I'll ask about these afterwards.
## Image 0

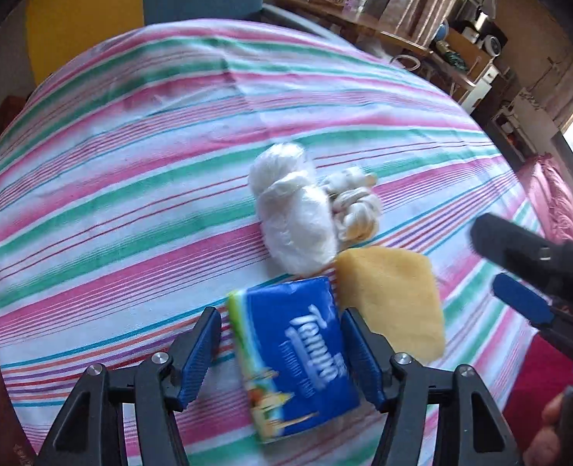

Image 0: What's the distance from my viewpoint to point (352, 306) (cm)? 11.5 cm
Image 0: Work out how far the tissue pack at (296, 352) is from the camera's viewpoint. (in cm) 9.6 cm
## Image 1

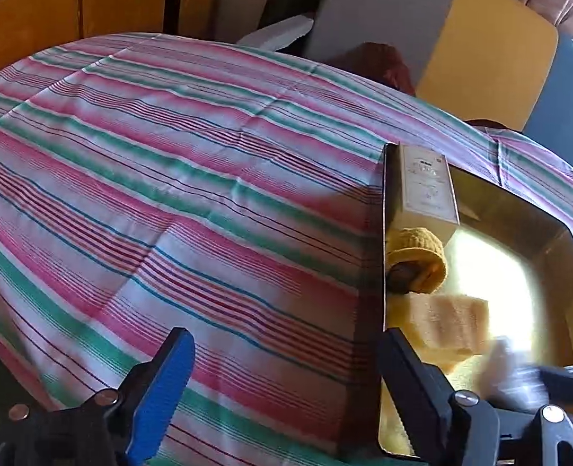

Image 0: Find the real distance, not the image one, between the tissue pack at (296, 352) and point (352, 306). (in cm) 3.9 cm
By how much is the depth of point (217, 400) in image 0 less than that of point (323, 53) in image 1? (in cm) 83.7 cm
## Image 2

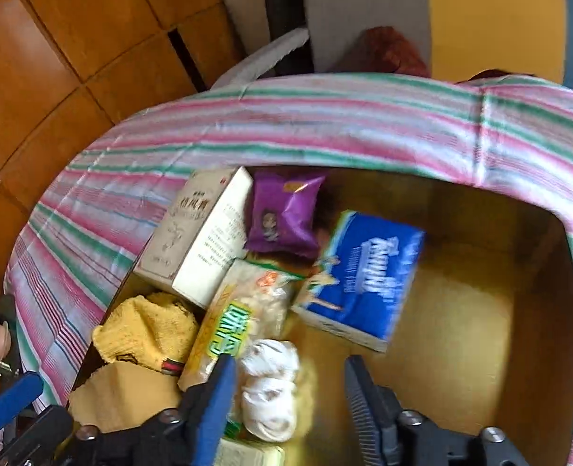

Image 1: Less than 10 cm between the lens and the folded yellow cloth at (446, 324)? no
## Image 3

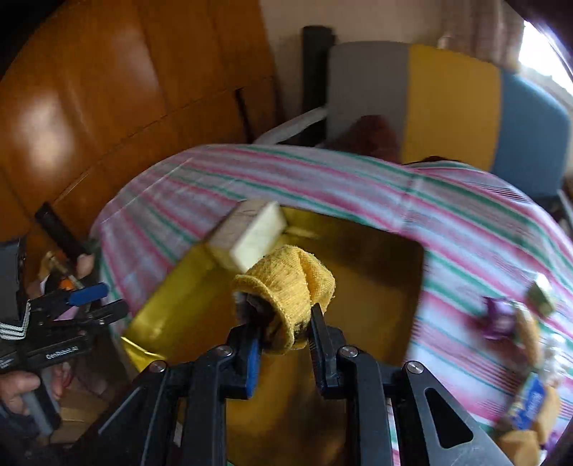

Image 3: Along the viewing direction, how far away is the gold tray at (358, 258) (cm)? 28.4 cm
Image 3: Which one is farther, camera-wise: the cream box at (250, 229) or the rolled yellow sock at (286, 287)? the cream box
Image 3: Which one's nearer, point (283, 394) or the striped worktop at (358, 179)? point (283, 394)
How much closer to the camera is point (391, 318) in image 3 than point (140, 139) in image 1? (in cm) 9.7 cm
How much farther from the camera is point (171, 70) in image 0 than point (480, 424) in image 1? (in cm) 12.5 cm
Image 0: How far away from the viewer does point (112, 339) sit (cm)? 9.9 cm
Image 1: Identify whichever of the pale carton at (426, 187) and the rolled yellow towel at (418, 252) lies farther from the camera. the pale carton
